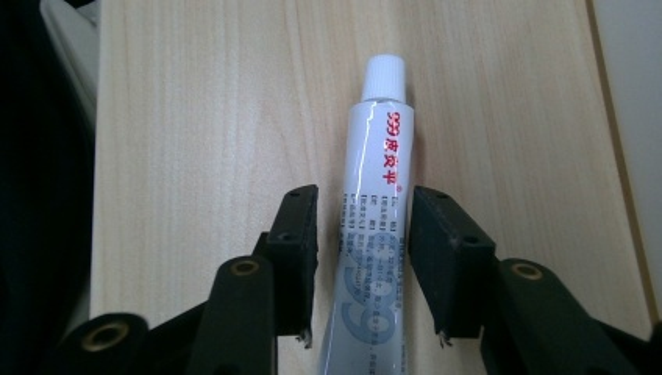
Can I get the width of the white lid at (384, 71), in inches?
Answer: Measured across, the white lid at (384, 71) comes to 0.5 inches.
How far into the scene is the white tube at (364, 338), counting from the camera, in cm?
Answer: From the viewpoint of this photo, the white tube at (364, 338) is 9.9 centimeters away.
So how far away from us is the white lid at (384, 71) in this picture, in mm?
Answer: The range from the camera to the white lid at (384, 71) is 116 millimeters.
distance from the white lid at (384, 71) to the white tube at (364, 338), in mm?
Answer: Straight-line distance, the white lid at (384, 71) to the white tube at (364, 338): 86 millimeters.
